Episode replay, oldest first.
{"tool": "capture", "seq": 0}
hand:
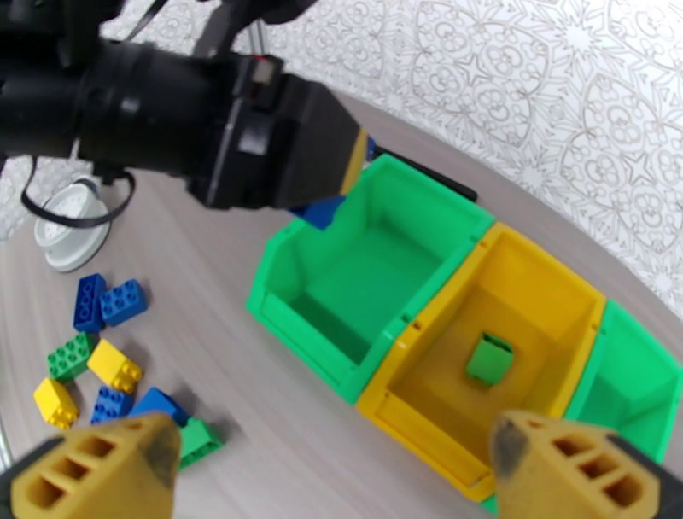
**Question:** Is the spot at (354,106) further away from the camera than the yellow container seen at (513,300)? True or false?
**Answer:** true

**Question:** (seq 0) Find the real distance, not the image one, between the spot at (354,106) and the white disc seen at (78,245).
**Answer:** The distance is about 17.6 in.

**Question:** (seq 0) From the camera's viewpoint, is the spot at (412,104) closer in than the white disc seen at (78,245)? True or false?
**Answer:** false

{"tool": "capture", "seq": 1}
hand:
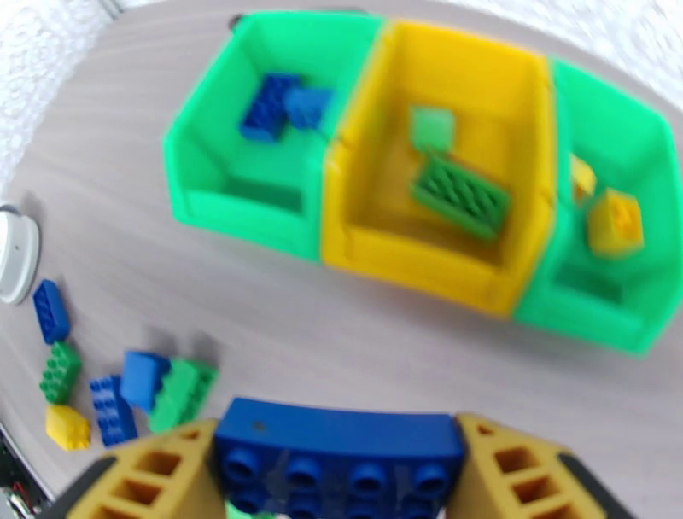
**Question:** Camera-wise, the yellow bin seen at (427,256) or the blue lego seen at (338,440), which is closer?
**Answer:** The closer one is the blue lego.

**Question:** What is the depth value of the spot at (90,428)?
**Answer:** The spot at (90,428) sits about 9.6 in away.

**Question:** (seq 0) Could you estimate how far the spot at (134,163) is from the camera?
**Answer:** It's 5.0 in away.

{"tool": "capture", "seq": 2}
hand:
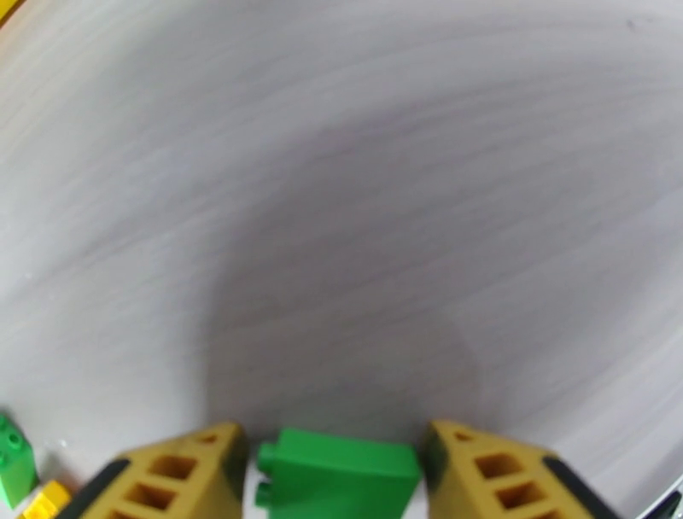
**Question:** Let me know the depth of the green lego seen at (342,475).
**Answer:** Roughly 2.9 in from the viewpoint.

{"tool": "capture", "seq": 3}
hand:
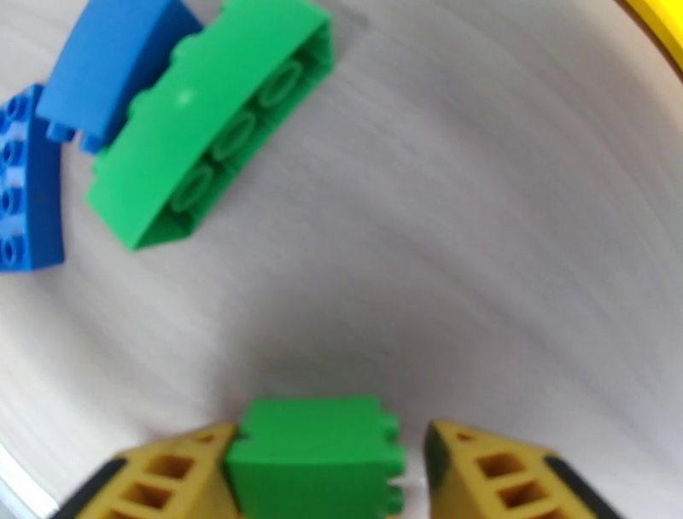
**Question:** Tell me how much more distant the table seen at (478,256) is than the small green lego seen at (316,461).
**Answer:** I'd say 1.0 in.

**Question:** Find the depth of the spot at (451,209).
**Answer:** Depth: 3.6 in.

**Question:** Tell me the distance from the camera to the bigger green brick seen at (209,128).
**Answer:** 2.4 in or so.

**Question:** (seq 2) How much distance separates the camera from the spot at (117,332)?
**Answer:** Around 3.5 in.

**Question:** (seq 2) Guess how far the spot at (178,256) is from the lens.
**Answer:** Close to 3.3 in.

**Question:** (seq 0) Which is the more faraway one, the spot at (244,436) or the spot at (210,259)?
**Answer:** The spot at (210,259) is the more distant one.

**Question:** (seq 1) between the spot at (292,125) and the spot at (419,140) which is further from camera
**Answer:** The spot at (292,125) lies farther out.

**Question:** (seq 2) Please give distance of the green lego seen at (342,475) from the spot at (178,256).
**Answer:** I'd say 2.7 in.

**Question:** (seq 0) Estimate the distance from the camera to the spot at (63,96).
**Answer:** That's 3.4 in.

